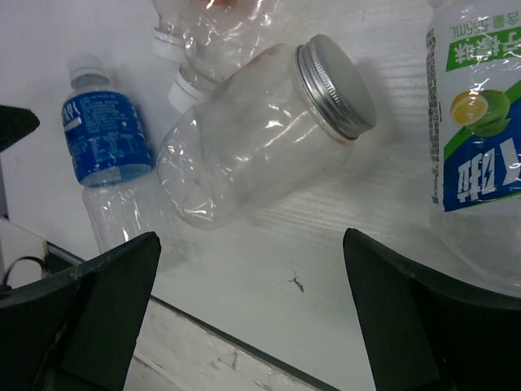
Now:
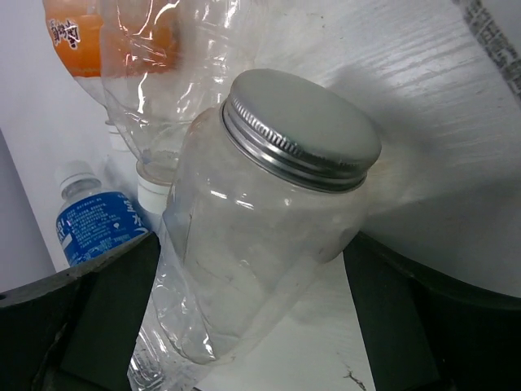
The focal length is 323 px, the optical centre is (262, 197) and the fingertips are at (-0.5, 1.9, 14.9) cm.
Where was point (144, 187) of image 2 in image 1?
[181, 87]
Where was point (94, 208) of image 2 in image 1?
[107, 102]
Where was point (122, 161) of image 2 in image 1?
[136, 70]
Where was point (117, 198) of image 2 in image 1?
[126, 101]
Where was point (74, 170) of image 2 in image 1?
[90, 63]
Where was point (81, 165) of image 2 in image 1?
[97, 61]
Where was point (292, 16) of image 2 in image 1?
[342, 1]
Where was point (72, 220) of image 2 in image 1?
[85, 106]
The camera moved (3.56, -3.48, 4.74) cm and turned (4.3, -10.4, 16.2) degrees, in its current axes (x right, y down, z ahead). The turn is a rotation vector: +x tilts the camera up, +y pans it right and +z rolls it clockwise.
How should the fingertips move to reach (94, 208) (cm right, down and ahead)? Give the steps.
Match in image 1: (107, 102)
Lens distortion: small
Without the rotation = (107, 102) rotated by (-4.3, 10.4, -16.2) degrees = (160, 168)
Parallax in x = 160 - 94 = 66 px
Pixels from centre = 160 - 262 = -102 px
Depth = (focal length * move right - pixels from centre * move ahead) / parallax = (323 * 3.56 - (-102) * 4.74) / 66 = (1149.88 - (-483.48)) / 66 = 1633.36 / 66 = 24.7 cm
Right of the camera ≈ -13.0 cm
Down from the camera ≈ 0.8 cm
From the fingertips = (right, down, depth) - fingertips = (-13.0, 0.8, 24.7) - (-0.5, 1.9, 14.9) = (-12.5, -1.1, 9.8) cm
If I closed now, would that point be between the fingertips? no
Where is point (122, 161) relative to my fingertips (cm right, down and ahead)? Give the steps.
Match in image 1: (136, 70)
Lens distortion: small
Without the rotation = (136, 70) rotated by (-4.3, 10.4, -16.2) degrees = (177, 132)
Parallax in x = 177 - 122 = 55 px
Pixels from centre = 177 - 262 = -85 px
Depth = (focal length * move right - pixels from centre * move ahead) / parallax = (323 * 3.56 - (-85) * 4.74) / 55 = (1149.88 - (-402.9)) / 55 = 1552.78 / 55 = 28.2 cm
Right of the camera = (x - centre x) * depth / focal length = (122 - 262) * 28.2 / 323 = -12.2 cm
Down from the camera = (y - centre y) * depth / focal length = (161 - 197) * 28.2 / 323 = -3.1 cm
From the fingertips = (right, down, depth) - fingertips = (-12.2, -3.1, 28.2) - (-0.5, 1.9, 14.9) = (-11.7, -5.0, 13.3) cm
If I closed now, would that point be between the fingertips? no
